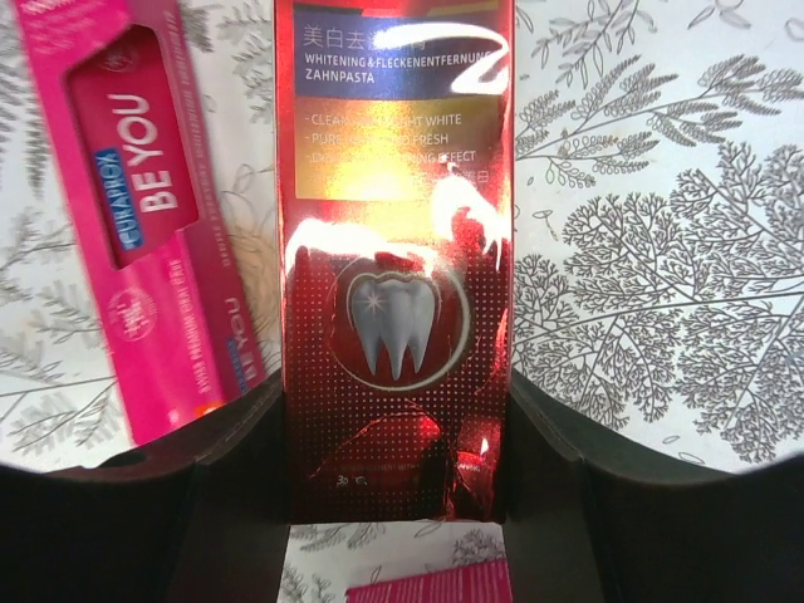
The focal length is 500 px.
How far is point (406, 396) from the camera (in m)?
0.112
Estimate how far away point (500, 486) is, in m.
0.114
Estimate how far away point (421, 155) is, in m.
0.109
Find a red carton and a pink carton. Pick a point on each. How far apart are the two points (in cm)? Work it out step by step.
Red carton: pixel (395, 113), depth ~ 10.9 cm
Pink carton: pixel (109, 62), depth ~ 15.5 cm
Offset in the image plane ~ 9.8 cm
Depth offset = 15.5 - 10.9 = 4.6 cm
Distance = sqrt(offset in the image plane**2 + depth offset**2) = sqrt(9.8**2 + 4.6**2) = 10.8 cm
